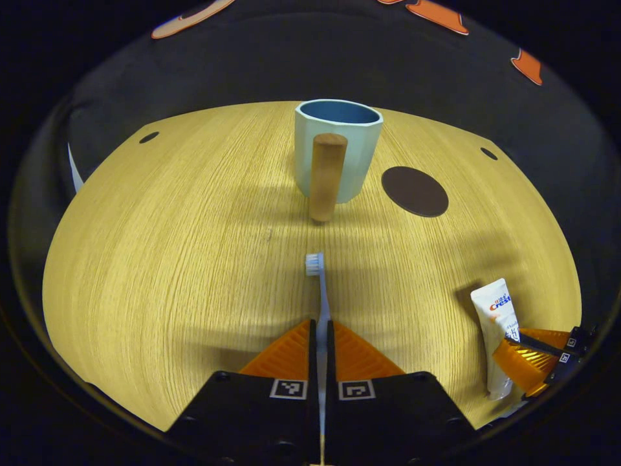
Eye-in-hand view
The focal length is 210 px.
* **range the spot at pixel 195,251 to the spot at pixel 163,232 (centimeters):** 6.1
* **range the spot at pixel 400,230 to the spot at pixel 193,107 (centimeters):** 58.7
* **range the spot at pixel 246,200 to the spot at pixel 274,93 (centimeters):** 37.2
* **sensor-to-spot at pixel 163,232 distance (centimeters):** 19.2
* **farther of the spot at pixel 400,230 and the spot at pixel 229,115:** spot at pixel 229,115
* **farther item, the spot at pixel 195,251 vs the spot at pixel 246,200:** spot at pixel 246,200
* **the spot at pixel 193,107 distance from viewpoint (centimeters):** 38.7
